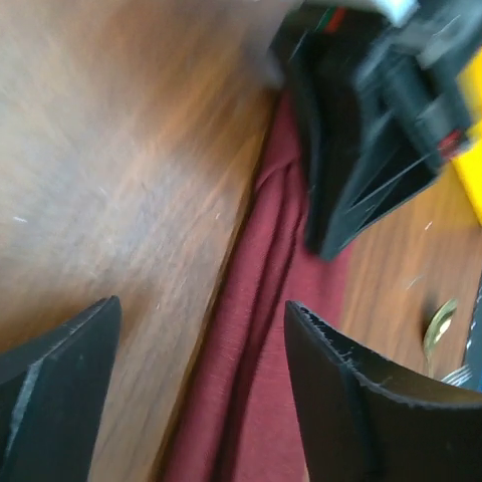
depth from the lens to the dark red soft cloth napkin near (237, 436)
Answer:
It's roughly 19.4 cm from the lens.
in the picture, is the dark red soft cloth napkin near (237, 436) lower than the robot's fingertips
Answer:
Yes.
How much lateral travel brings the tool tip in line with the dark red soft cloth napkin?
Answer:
It comes to 1.6 cm right.
